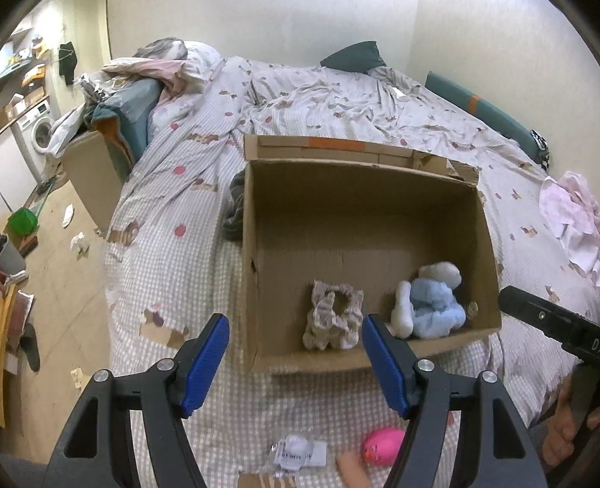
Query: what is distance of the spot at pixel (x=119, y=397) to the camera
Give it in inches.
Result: 2.0
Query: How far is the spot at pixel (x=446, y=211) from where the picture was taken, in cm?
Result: 30.4
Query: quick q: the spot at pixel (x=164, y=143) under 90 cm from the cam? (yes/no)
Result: yes
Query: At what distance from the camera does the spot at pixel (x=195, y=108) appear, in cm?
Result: 50.6
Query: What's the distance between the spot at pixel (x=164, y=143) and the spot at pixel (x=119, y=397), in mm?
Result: 517
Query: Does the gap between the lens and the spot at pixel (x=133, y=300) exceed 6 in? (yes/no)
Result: yes
